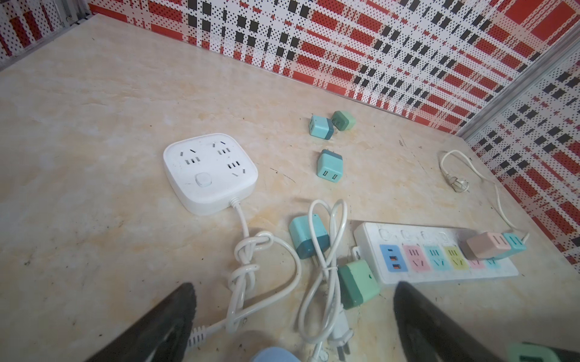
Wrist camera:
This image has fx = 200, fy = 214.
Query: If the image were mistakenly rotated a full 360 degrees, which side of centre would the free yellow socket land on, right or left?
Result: right
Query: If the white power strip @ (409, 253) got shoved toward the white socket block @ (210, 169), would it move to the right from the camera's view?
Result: no
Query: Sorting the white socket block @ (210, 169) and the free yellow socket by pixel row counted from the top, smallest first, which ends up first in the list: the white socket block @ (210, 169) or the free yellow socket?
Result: the white socket block
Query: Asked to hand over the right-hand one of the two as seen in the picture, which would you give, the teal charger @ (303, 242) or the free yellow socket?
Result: the free yellow socket
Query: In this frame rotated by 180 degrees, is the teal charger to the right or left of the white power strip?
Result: right
